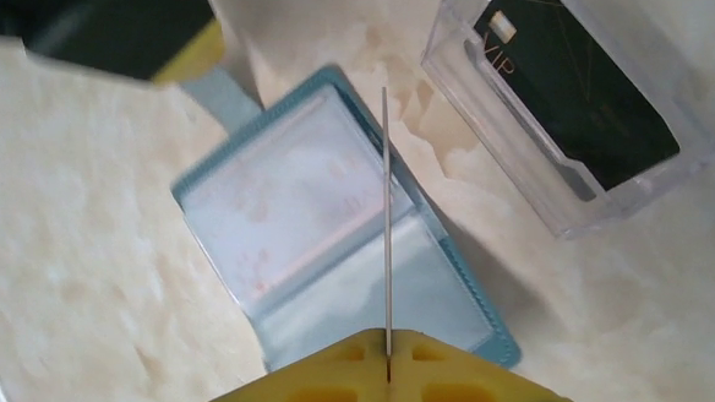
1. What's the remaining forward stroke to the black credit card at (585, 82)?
0.096 metres.
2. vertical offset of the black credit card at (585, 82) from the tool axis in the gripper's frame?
Up by 0.028 metres.
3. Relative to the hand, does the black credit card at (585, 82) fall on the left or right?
Right.
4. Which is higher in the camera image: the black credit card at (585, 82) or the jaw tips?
The black credit card at (585, 82).
